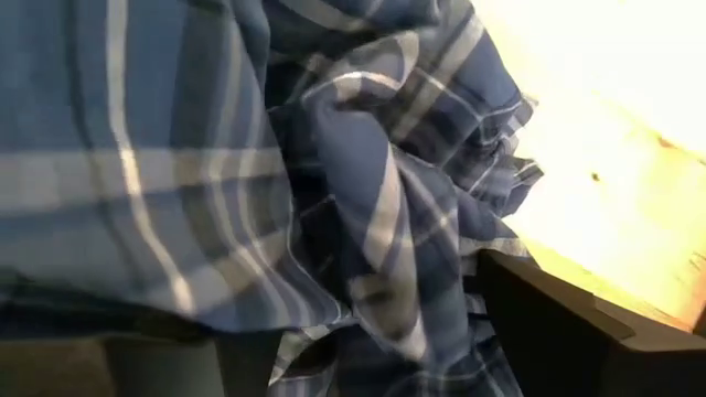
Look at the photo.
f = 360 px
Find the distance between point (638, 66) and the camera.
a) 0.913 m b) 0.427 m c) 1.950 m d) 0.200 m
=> d
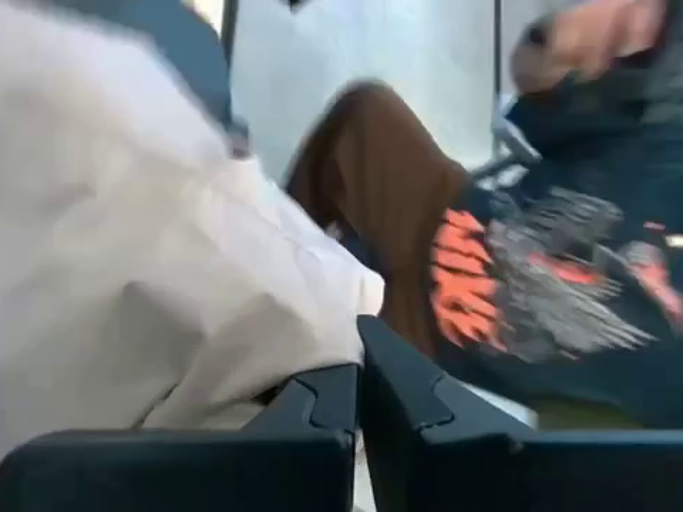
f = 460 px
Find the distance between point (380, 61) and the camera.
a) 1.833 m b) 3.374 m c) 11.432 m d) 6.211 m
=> a
